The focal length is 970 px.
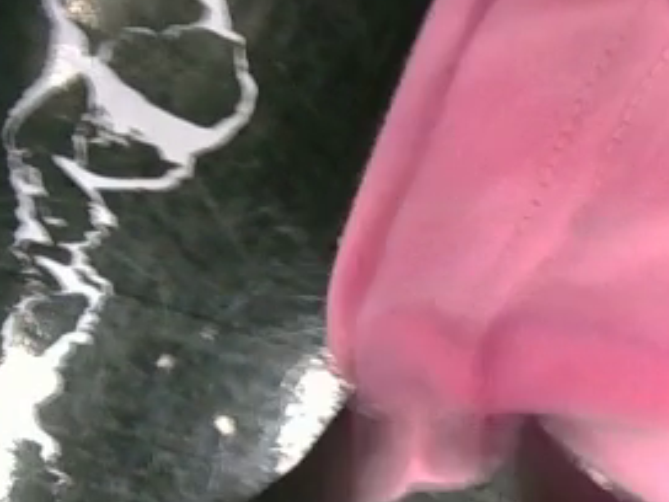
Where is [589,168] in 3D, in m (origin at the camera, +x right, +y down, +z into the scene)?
(0.032, -0.010, 0.119)

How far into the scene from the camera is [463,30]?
0.112 m

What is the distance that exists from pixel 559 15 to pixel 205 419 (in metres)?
0.084

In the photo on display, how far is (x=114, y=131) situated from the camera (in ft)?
0.418

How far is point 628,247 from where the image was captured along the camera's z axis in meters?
0.124

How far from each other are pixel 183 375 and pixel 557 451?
63 mm

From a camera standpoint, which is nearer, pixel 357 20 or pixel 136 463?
pixel 357 20

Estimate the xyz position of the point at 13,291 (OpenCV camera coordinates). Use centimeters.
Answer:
(-4.6, 0.6, 14.4)

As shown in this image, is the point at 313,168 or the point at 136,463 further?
the point at 136,463

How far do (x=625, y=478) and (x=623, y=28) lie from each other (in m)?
0.072

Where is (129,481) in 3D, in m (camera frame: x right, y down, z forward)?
(-0.034, 0.039, 0.165)

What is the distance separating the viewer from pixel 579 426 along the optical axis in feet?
0.451

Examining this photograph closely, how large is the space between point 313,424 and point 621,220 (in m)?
0.060

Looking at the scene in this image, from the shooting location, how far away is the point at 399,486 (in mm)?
155

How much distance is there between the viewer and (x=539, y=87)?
11.4 centimetres

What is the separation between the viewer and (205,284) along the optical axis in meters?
0.140

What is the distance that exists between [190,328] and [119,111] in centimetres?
3.5

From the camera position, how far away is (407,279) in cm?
12.9

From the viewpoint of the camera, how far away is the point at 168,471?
0.534 feet

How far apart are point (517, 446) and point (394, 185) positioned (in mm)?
36
